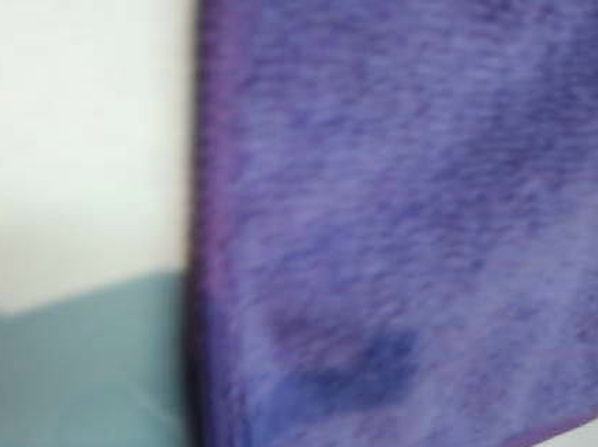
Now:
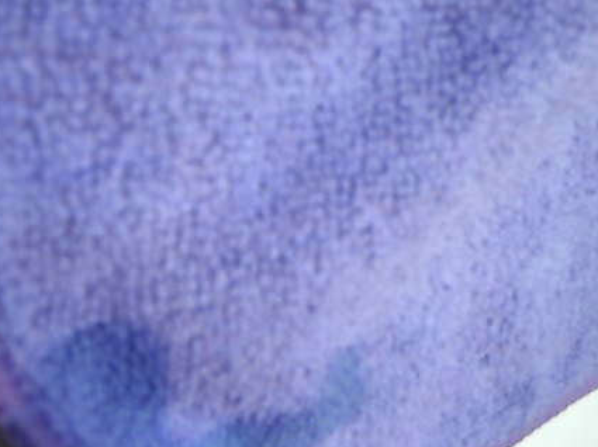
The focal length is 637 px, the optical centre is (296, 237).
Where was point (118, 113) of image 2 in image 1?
[364, 78]
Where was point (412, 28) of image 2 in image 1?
[585, 31]
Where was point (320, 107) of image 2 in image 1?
[502, 90]
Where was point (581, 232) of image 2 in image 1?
out of view
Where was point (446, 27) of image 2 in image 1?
out of view
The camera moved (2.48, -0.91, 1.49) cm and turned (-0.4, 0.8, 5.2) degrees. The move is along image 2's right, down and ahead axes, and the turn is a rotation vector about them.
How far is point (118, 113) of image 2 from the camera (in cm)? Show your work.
Match in image 1: (364, 78)
Lens distortion: small
Without the rotation = (364, 78) rotated by (0.4, -0.8, -5.2) degrees = (340, 68)
Parallax in x = 340 - 118 = 222 px
Pixels from centre = 340 - 296 = 44 px
Depth = (focal length * move right - pixels from centre * move ahead) / parallax = (637 * 2.48 - 44 * 1.49) / 222 = (1579.76 - 65.56) / 222 = 1514.2 / 222 = 6.8 cm
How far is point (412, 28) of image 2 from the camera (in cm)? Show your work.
Match in image 1: (585, 31)
Lens distortion: small
Without the rotation = (585, 31) rotated by (0.4, -0.8, -5.2) degrees = (555, 2)
Parallax in x = 555 - 412 = 143 px
Pixels from centre = 555 - 296 = 259 px
Depth = (focal length * move right - pixels from centre * move ahead) / parallax = (637 * 2.48 - 259 * 1.49) / 143 = (1579.76 - 385.91) / 143 = 1193.85 / 143 = 8.3 cm
